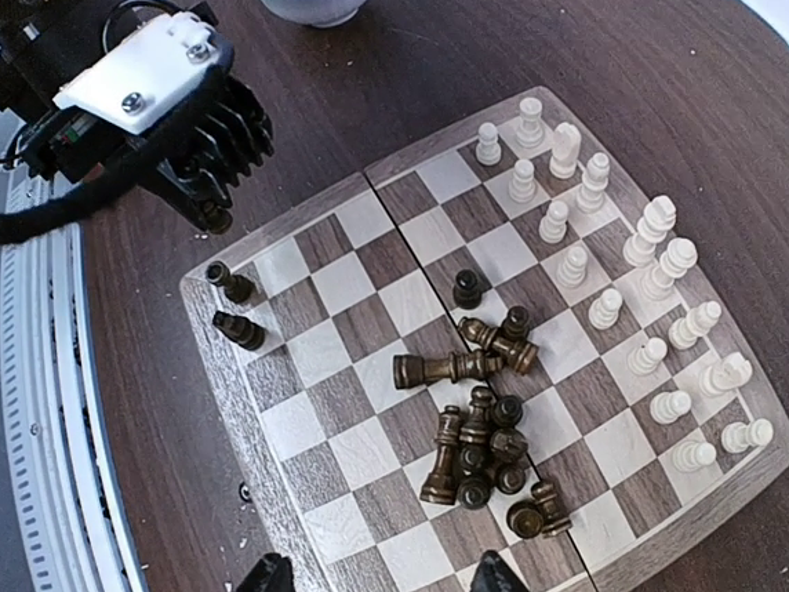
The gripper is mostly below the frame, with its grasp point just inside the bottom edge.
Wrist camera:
Want to know: the corner pawn at x=490, y=151 or the chequered tan-framed wooden board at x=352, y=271, nearer the gripper tips?

chequered tan-framed wooden board

In this picture, the dark pawn at x=237, y=327 is left of the gripper or right?

left

please estimate depth for the dark pawn at x=237, y=327
Give it in centimeters. Leave out the unit.

24.2

